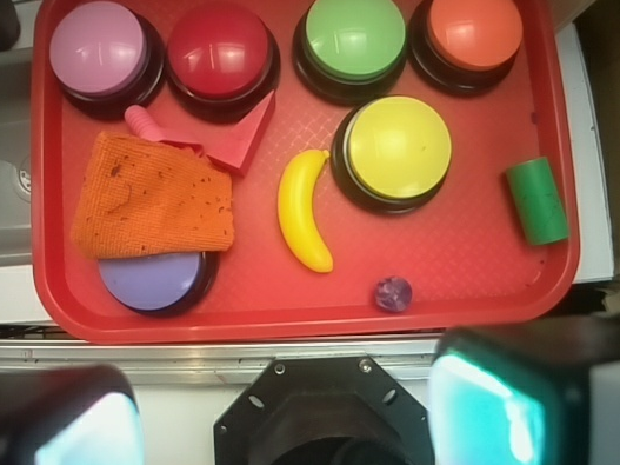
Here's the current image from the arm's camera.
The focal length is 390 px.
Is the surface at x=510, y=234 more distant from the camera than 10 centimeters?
yes
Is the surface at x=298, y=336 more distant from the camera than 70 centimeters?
no
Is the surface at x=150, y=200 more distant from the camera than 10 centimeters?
yes
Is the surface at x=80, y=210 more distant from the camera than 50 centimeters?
no
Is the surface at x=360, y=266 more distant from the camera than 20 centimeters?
yes
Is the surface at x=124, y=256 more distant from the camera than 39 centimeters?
no
